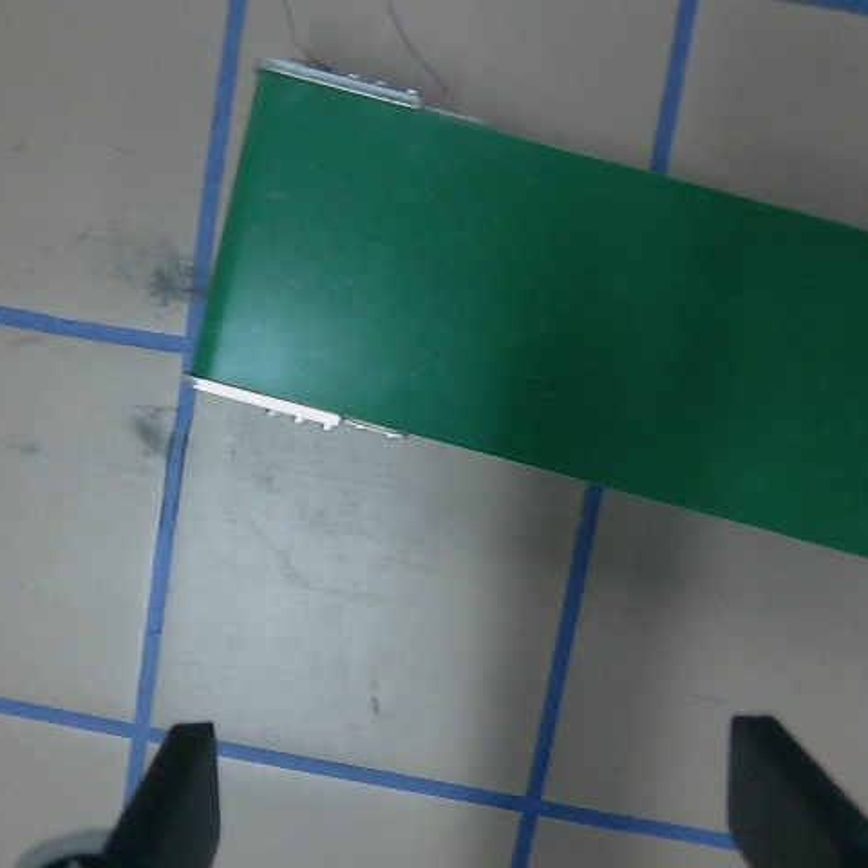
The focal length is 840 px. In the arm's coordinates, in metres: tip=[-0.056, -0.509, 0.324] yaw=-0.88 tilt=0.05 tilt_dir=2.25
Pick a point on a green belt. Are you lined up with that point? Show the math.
Green belt: at (434, 275)
Spot straight below the gripper: (452, 477)
Error right in the image ≈ -0.009 m
Error up in the image ≈ 0.109 m
Image right, in the arm's axes = (cos(yaw), sin(yaw)) = (cos(-0.88), sin(-0.88)) = (0.637, -0.771)
Image up, in the arm's axes = (-sin(yaw), cos(yaw)) = (0.771, 0.637)
Move = error right · image right + error up · image up = -0.009 · (0.637, -0.771) + 0.109 · (0.771, 0.637) = (0.078, 0.076) m
New position = tip + move = (-0.056, -0.509) + (0.078, 0.076) = (0.022, -0.433) m
Length of the move = √(0.078² + 0.076²) = 0.109 m
Lined up (within 0.02 m)? 0.109 ≥ 0.02, so no
